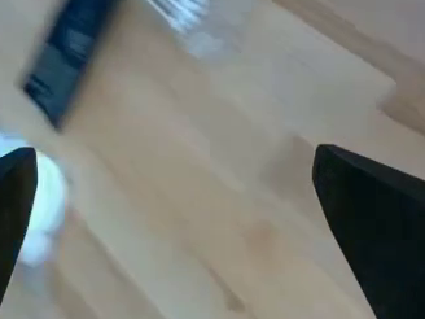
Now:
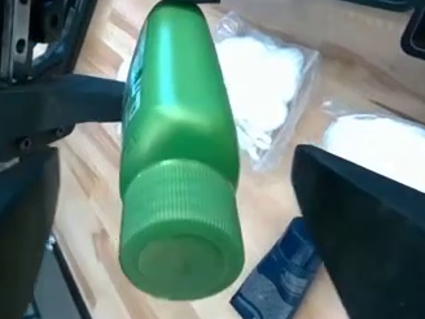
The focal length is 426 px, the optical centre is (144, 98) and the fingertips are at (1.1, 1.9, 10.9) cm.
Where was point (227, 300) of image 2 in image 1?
[19, 88]
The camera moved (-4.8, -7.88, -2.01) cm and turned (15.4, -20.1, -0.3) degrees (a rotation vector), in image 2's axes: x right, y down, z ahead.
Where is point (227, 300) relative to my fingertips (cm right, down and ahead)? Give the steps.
Match in image 1: (19, 88)
Lens distortion: small
Without the rotation = (19, 88) rotated by (-15.4, 20.1, 0.3) degrees = (171, 204)
Parallax in y = 204 - 300 = -96 px
Pixels from centre = 204 - 98 = 106 px
Depth = (focal length * move down - pixels from centre * move ahead) / parallax = (426 * (-7.88) - 106 * (-2.01)) / (-96) = (-3356.88 - (-213.06)) / (-96) = -3143.82 / (-96) = 32.7 cm
Right of the camera = (x - centre x) * depth / focal length = (227 - 144) * 32.7 / 426 = 6.4 cm
Down from the camera = (y - centre y) * depth / focal length = (300 - 98) * 32.7 / 426 = 15.5 cm
From the fingertips = (right, down, depth) - fingertips = (6.4, 15.5, 32.7) - (1.1, 1.9, 10.9) = (5.3, 13.6, 21.8) cm
Is that point where the fingertips would close? no
